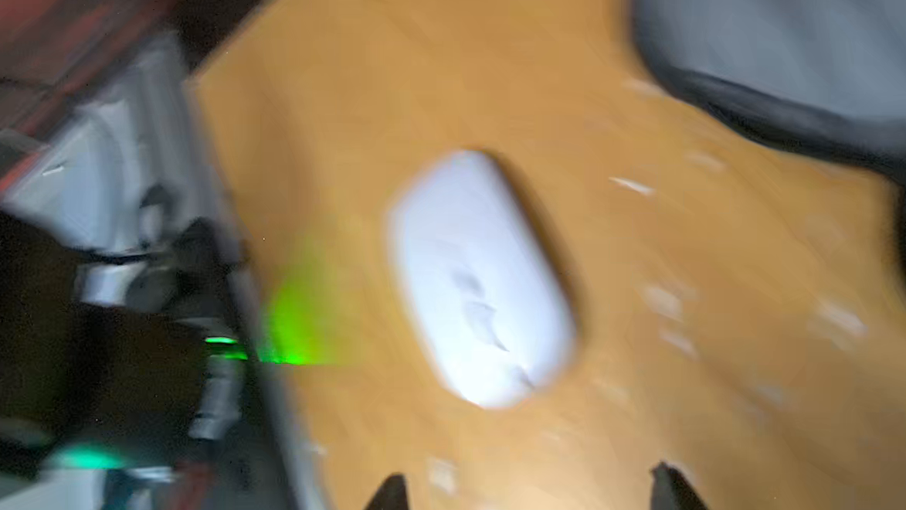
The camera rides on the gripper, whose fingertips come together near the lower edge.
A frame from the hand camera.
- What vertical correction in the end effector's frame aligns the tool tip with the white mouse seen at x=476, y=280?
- Move 0.032 m down.
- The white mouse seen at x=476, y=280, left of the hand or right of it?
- It's left for the white mouse seen at x=476, y=280.
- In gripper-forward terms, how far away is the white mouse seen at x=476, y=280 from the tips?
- Approx. 0.114 m.
